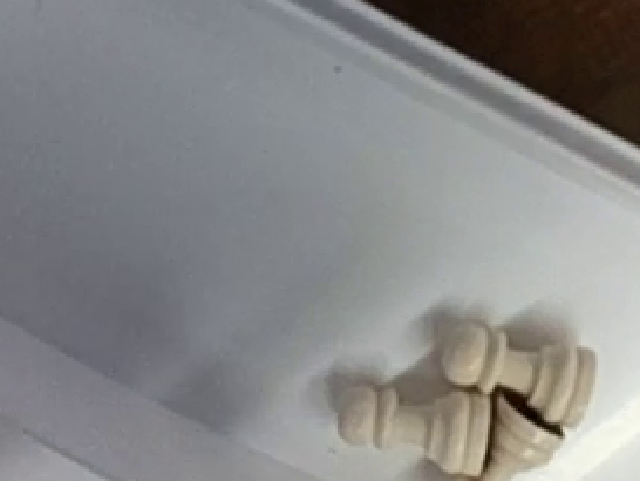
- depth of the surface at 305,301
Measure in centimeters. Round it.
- 15 centimeters
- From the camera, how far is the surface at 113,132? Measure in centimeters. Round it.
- 15 centimeters
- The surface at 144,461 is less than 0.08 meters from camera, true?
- nope
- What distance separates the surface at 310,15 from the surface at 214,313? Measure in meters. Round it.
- 0.07 meters
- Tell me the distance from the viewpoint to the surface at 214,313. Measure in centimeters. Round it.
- 15 centimeters
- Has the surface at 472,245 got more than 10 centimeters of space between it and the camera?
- yep
